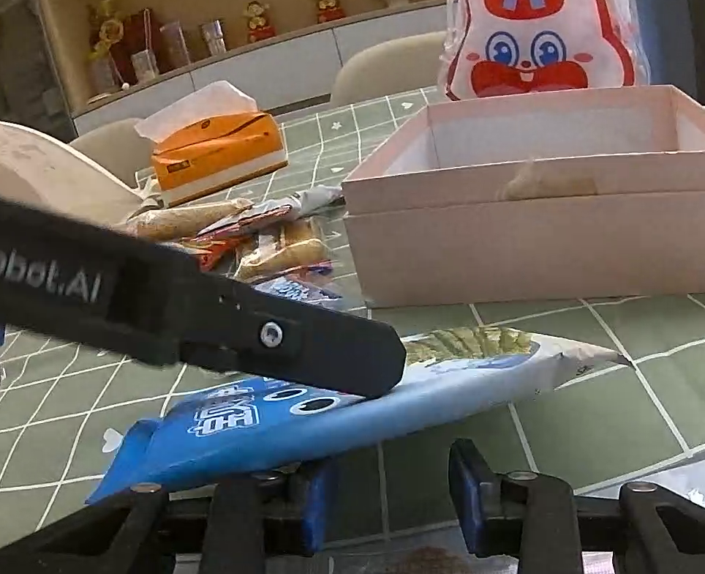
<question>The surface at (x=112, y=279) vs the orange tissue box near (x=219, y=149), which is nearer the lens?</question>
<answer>surface at (x=112, y=279)</answer>
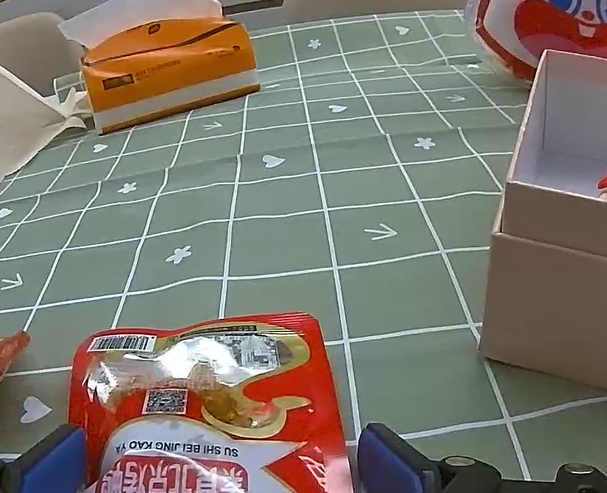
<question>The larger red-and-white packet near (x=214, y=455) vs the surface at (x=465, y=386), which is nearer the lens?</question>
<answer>larger red-and-white packet near (x=214, y=455)</answer>
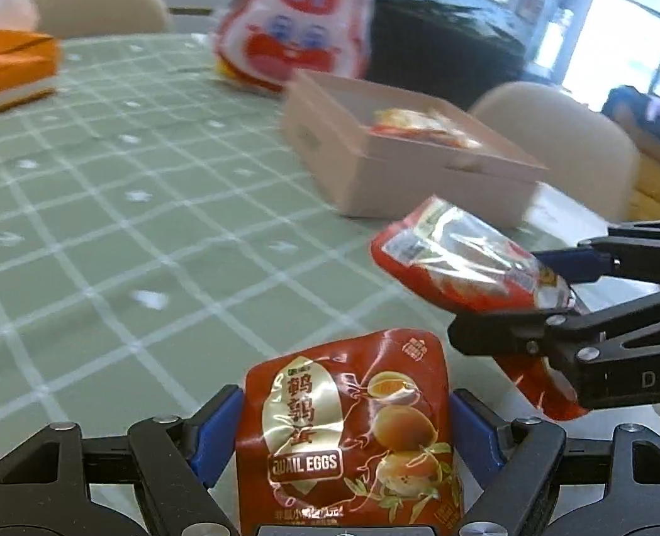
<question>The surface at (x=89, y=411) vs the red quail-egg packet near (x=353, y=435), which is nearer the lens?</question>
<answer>red quail-egg packet near (x=353, y=435)</answer>
